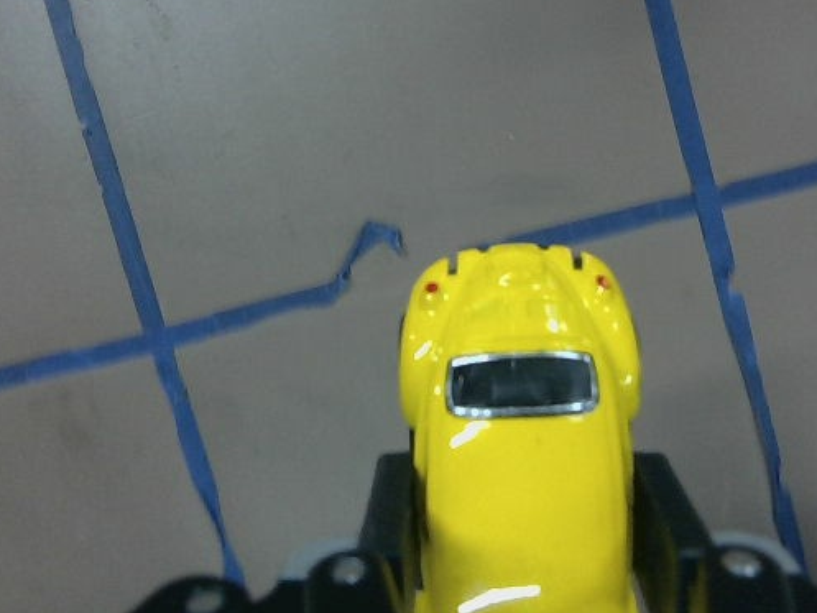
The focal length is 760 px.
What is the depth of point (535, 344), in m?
0.146
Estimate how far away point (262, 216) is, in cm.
31.5
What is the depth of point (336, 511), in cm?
32.5
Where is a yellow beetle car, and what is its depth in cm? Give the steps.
Location: (518, 337)
Opposite edges: (411, 429), (628, 429)
Apparent size = 628 - 411 = 217 px
Physical size ≈ 4.2 cm
Distance = focal length × physical size / apparent size = 760 × 4.2 / 217 = 14.7 cm
